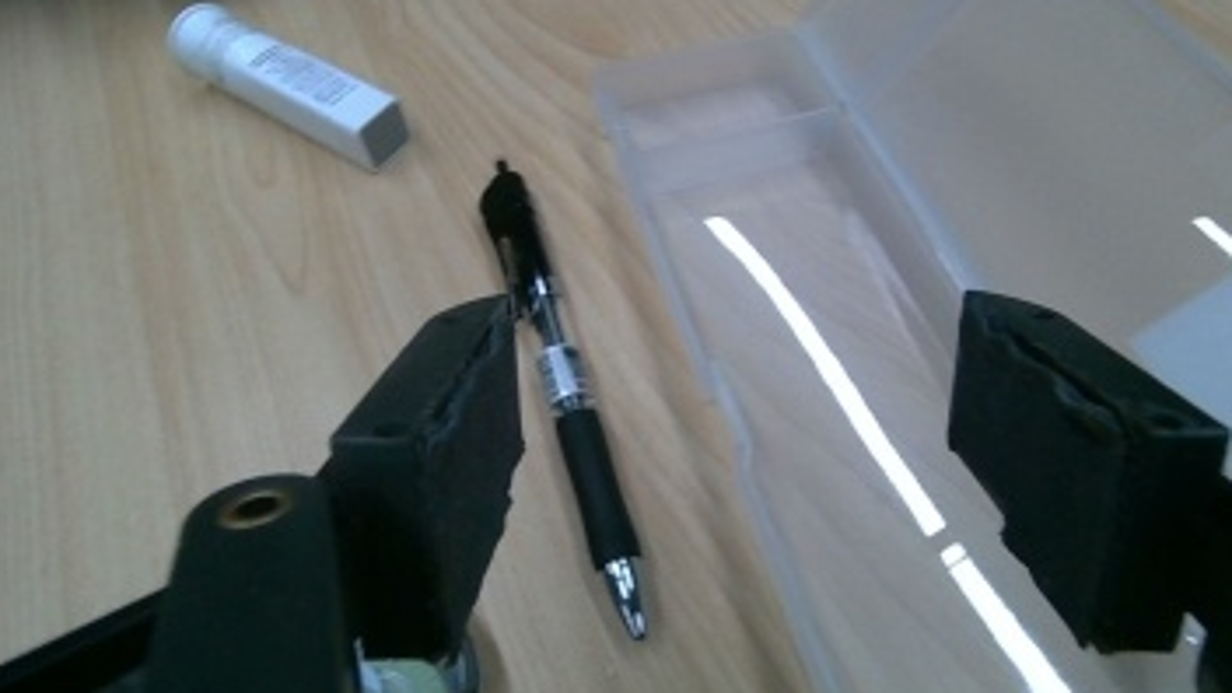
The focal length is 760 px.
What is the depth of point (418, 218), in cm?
23.8
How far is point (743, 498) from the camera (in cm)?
18.5
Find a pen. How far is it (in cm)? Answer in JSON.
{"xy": [509, 218], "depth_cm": 22.3}
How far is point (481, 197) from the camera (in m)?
0.242
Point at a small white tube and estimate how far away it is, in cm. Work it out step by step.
Location: (281, 78)
Edges: (274, 113), (304, 54)
Size in pixels = √((304 − 274)² + (113 − 54)²) = 66 px
Physical size ≈ 2.2 cm
Distance from the camera = focal length × physical size / size in pixels = 760 × 2.2 / 66 = 25.3 cm
